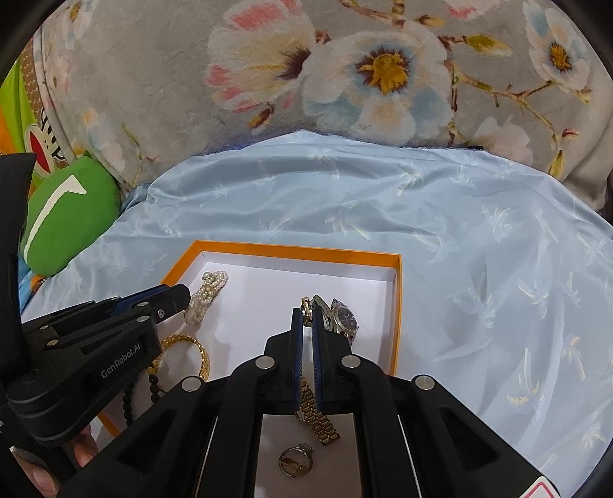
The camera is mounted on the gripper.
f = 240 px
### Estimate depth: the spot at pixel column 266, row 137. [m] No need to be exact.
0.35 meters.

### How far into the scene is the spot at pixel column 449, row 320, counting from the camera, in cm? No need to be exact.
15 centimeters.

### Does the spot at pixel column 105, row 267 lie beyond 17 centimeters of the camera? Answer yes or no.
Yes.

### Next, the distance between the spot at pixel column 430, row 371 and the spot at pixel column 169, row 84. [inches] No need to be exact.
19 inches.

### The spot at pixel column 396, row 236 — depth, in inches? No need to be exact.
9 inches.

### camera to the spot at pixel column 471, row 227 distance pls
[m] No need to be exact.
0.20 meters.

